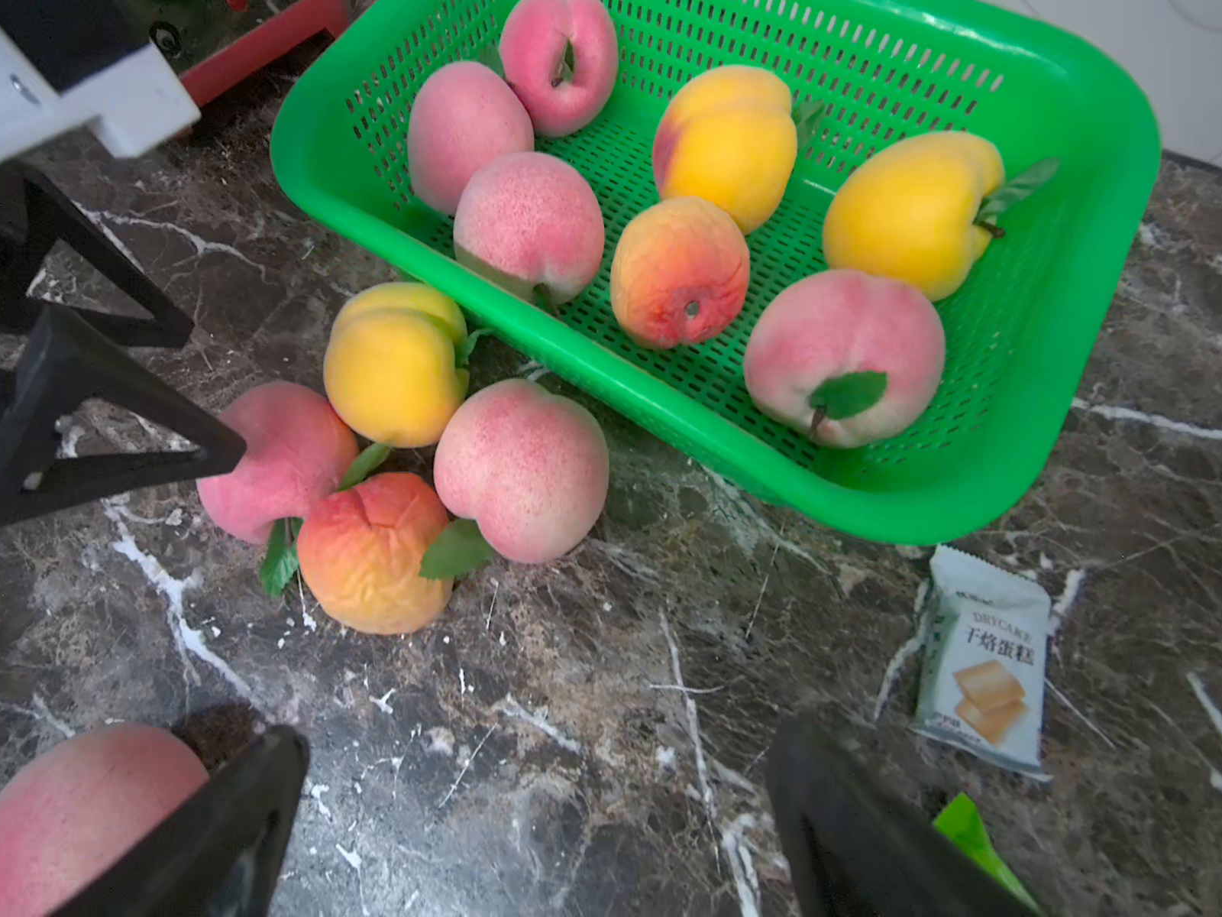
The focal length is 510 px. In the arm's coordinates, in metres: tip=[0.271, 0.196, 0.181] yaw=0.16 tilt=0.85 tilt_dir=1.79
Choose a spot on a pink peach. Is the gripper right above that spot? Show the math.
Pink peach: at (469, 116)
Going straight down, the gripper lands at: (565, 705)
Offset right in the image ≈ -0.049 m
Offset up in the image ≈ 0.281 m
Image right, in the arm's axes = (cos(yaw), sin(yaw)) = (cos(0.16), sin(0.16)) = (0.987, 0.159)
Image up, in the arm's axes = (-sin(yaw), cos(yaw)) = (-0.159, 0.987)
Move = offset right × image right + offset up × image up = -0.049 × (0.987, 0.159) + 0.281 × (-0.159, 0.987) = (-0.093, 0.270) m
Target = tip + move = (0.271, 0.196) + (-0.093, 0.270) = (0.178, 0.466) m
Distance to move = √((-0.093)² + 0.270²) = 0.286 m
Lined up (within 0.02 m)? 0.286 ≥ 0.02, so no
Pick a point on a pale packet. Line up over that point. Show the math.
Pale packet: at (988, 613)
Going straight down, the gripper lands at: (565, 705)
Offset right in the image ≈ 0.198 m
Offset up in the image ≈ 0.039 m
Image right, in the arm's axes = (cos(yaw), sin(yaw)) = (cos(0.16), sin(0.16)) = (0.987, 0.159)
Image up, in the arm's axes = (-sin(yaw), cos(yaw)) = (-0.159, 0.987)
Move = offset right × image right + offset up × image up = 0.198 × (0.987, 0.159) + 0.039 × (-0.159, 0.987) = (0.189, 0.070) m
Target = tip + move = (0.271, 0.196) + (0.189, 0.070) = (0.460, 0.266) m
Distance to move = √(0.189² + 0.070²) = 0.202 m
Lined up before the move (within 0.02 m)? 0.202 ≥ 0.02, so no
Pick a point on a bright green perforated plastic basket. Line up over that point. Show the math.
Bright green perforated plastic basket: at (932, 65)
Going straight down, the gripper lands at: (565, 705)
Offset right in the image ≈ 0.197 m
Offset up in the image ≈ 0.290 m
Image right, in the arm's axes = (cos(yaw), sin(yaw)) = (cos(0.16), sin(0.16)) = (0.987, 0.159)
Image up, in the arm's axes = (-sin(yaw), cos(yaw)) = (-0.159, 0.987)
Move = offset right × image right + offset up × image up = 0.197 × (0.987, 0.159) + 0.290 × (-0.159, 0.987) = (0.148, 0.318) m
Target = tip + move = (0.271, 0.196) + (0.148, 0.318) = (0.419, 0.514) m
Distance to move = √(0.148² + 0.318²) = 0.351 m
Lined up before the move (within 0.02 m)? 0.351 ≥ 0.02, so no
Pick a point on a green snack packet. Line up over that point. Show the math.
Green snack packet: at (963, 816)
Going straight down, the gripper lands at: (565, 705)
Offset right in the image ≈ 0.169 m
Offset up in the image ≈ -0.037 m
Image right, in the arm's axes = (cos(yaw), sin(yaw)) = (cos(0.16), sin(0.16)) = (0.987, 0.159)
Image up, in the arm's axes = (-sin(yaw), cos(yaw)) = (-0.159, 0.987)
Move = offset right × image right + offset up × image up = 0.169 × (0.987, 0.159) + (-0.037) × (-0.159, 0.987) = (0.173, -0.010) m
Target = tip + move = (0.271, 0.196) + (0.173, -0.010) = (0.444, 0.186) m
Distance to move = √(0.173² + (-0.010)²) = 0.173 m
Lined up before the move (within 0.02 m)? 0.173 ≥ 0.02, so no
